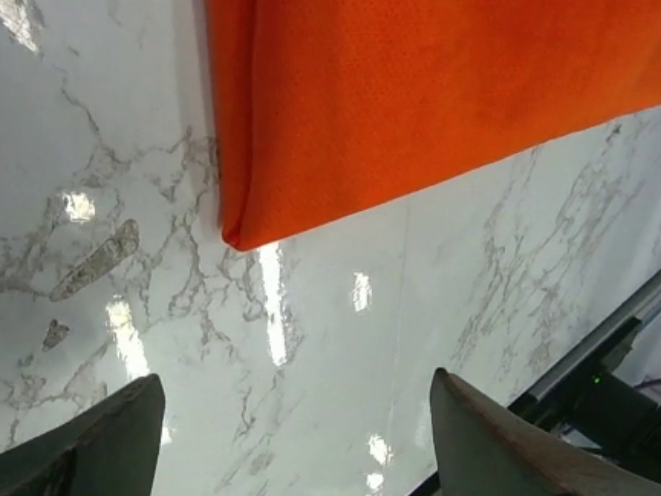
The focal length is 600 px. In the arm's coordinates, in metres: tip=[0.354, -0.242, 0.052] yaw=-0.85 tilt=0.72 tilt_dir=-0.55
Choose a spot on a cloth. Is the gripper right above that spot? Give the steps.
Cloth: pixel (384, 69)
Where the gripper would land: (200, 303)
Error right in the image: about 0.040 m
Error up in the image: about 0.065 m
Image right, in the arm's axes = (cos(yaw), sin(yaw)) = (cos(-0.85), sin(-0.85)) = (0.660, -0.751)
Image up, in the arm's axes = (-sin(yaw), cos(yaw)) = (0.751, 0.660)
Move = error right * image right + error up * image up = 0.040 * (0.660, -0.751) + 0.065 * (0.751, 0.660) = (0.075, 0.013) m
Target = tip + move = (0.354, -0.242) + (0.075, 0.013) = (0.429, -0.229) m
Distance to move = sqrt(0.075^2 + 0.013^2) = 0.076 m
Lined up (within 0.02 m)? 0.076 >= 0.02, so no
